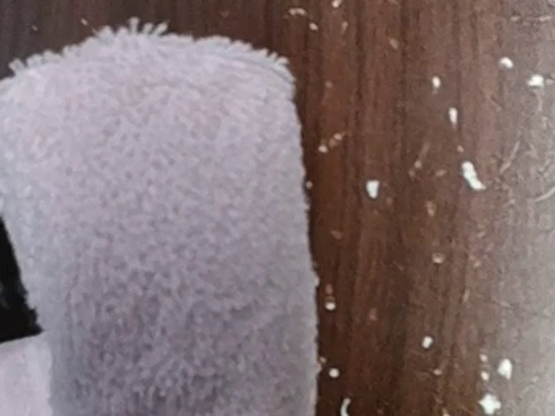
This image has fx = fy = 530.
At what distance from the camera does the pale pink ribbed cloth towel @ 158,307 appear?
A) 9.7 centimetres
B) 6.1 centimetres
A)
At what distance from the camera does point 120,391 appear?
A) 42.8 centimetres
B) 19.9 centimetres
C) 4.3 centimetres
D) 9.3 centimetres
D)
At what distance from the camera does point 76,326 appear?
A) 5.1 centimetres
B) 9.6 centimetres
B)
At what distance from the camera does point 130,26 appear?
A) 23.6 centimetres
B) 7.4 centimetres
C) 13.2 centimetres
C)
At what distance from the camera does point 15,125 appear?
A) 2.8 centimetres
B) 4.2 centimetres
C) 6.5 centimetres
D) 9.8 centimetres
D)
